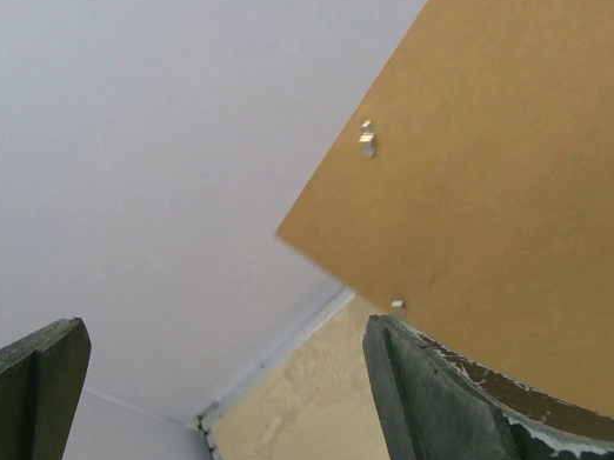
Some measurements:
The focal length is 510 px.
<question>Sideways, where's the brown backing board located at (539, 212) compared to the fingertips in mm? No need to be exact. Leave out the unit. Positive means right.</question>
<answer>181</answer>
